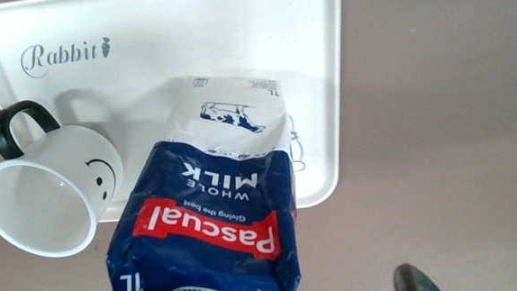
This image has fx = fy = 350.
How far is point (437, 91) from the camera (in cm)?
29.8
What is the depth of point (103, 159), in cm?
30.9
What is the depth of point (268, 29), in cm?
28.0
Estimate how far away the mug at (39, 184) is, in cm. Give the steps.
Physical size ~ 11.2 cm
Edge pixels: (11, 242), (69, 125)
Size in the image = sqrt((69 - 11)**2 + (242 - 125)**2) = 131 px
Depth = focal length * physical size / size in the image = 350 * 11.2 / 131 = 29.9 cm
